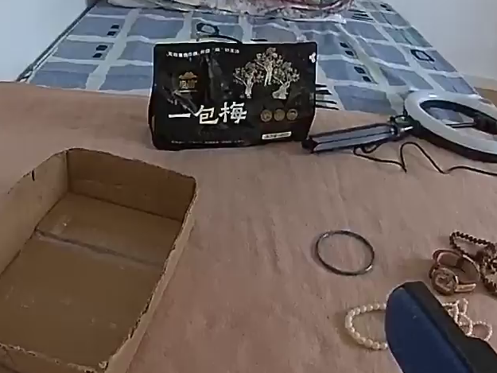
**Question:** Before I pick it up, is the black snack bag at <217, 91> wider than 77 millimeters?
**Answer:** Yep.

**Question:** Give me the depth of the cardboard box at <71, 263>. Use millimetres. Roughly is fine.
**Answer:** 479 millimeters.

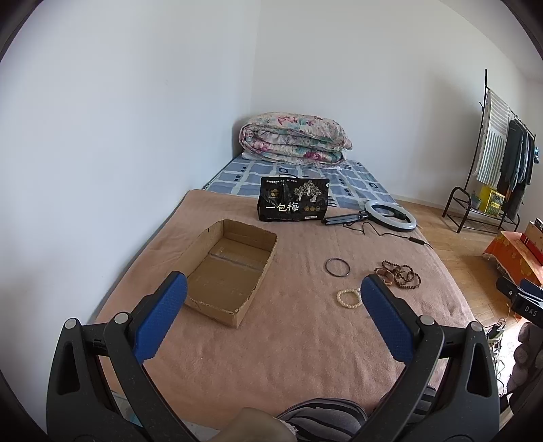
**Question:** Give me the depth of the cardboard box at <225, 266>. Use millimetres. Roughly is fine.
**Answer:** 490 millimeters.

